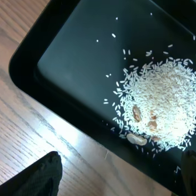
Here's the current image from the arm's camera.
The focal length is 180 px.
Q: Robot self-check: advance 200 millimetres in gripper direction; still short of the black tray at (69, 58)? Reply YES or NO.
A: NO
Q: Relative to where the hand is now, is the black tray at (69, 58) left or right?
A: Left
